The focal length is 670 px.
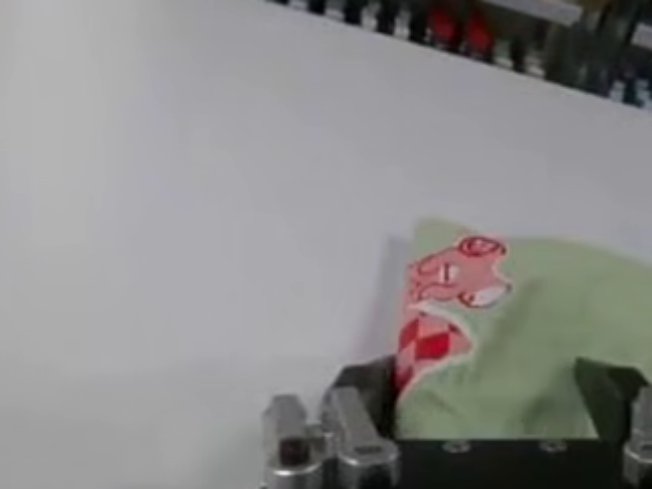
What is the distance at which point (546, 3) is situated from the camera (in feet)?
4.03

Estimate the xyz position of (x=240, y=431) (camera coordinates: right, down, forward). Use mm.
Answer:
(-24, 55, 207)

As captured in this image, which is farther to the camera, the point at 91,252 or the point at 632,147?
the point at 632,147

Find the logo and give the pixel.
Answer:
[455,274]

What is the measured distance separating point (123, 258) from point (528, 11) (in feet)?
3.91

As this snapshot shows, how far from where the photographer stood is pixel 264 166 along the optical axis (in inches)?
13.26

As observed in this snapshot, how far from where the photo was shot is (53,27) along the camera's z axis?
1.369 feet

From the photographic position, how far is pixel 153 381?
8.59 inches

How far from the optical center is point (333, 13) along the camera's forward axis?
4.424ft

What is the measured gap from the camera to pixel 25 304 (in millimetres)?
236

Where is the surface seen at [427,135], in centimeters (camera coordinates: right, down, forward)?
(6.3, -6.7, 40.4)

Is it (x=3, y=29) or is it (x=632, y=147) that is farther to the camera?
(x=632, y=147)

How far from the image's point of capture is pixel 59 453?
194mm

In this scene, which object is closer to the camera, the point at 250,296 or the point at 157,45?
the point at 250,296

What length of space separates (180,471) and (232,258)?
0.10 m

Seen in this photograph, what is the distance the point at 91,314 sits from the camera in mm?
236

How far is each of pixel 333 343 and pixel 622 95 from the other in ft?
4.50

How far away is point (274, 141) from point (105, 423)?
0.623ft
